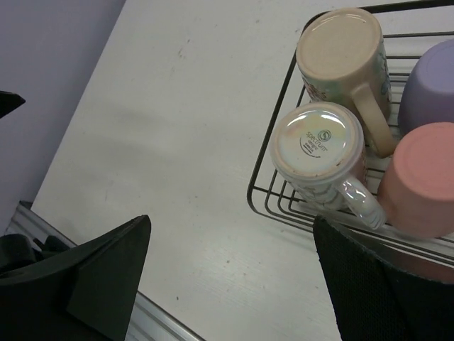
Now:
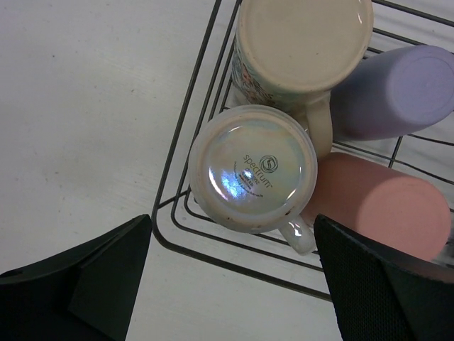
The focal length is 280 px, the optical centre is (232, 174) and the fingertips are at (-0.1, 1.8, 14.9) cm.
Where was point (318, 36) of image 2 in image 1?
[346, 46]
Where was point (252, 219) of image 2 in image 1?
[312, 171]
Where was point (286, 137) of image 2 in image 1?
[335, 116]
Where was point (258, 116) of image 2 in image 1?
[314, 106]
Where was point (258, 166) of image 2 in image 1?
[316, 138]
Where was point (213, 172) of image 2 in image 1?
[285, 146]
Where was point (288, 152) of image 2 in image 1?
[338, 126]
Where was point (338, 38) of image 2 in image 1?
[358, 43]
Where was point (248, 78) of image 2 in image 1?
[309, 87]
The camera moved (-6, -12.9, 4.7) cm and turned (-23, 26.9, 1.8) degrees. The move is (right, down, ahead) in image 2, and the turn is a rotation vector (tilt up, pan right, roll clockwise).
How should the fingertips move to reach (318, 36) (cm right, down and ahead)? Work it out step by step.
Same point in image 1: (346, 46)
Lens distortion: small
Without the rotation = (346, 46) rotated by (23, -26.9, -1.8) degrees = (213, -114)
Shift in y = -114 - 36 = -150 px
Pixels from centre = -114 - 174 = -288 px
Depth = (focal length · move down - pixels from centre · move ahead) / shift = (280 · (-12.9) - (-288) · 4.7) / (-150) = (-3612 - (-1353.6)) / (-150) = -2258.4 / (-150) = 15.1 cm
Right of the camera = (x - centre x) · depth / focal length = (318 - 232) · 15.1 / 280 = 4.6 cm
Down from the camera = (y - centre y) · depth / focal length = (36 - 174) · 15.1 / 280 = -7.4 cm
From the fingertips = (right, down, depth) - fingertips = (4.6, -7.4, 15.1) - (-0.1, 1.8, 14.9) = (4.7, -9.2, 0.2) cm
Between the fingers? no
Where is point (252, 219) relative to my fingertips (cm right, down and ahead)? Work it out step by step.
Same point in image 1: (312, 171)
Lens distortion: small
Without the rotation = (312, 171) rotated by (23, -26.9, -1.8) degrees = (175, 50)
Shift in y = 50 - 219 = -169 px
Pixels from centre = 50 - 174 = -124 px
Depth = (focal length · move down - pixels from centre · move ahead) / shift = (280 · (-12.9) - (-124) · 4.7) / (-169) = (-3612 - (-582.8)) / (-169) = -3029.2 / (-169) = 17.9 cm
Right of the camera = (x - centre x) · depth / focal length = (252 - 232) · 17.9 / 280 = 1.3 cm
Down from the camera = (y - centre y) · depth / focal length = (219 - 174) · 17.9 / 280 = 2.9 cm
From the fingertips = (right, down, depth) - fingertips = (1.3, 2.9, 17.9) - (-0.1, 1.8, 14.9) = (1.4, 1.1, 3.0) cm
Between the fingers? no
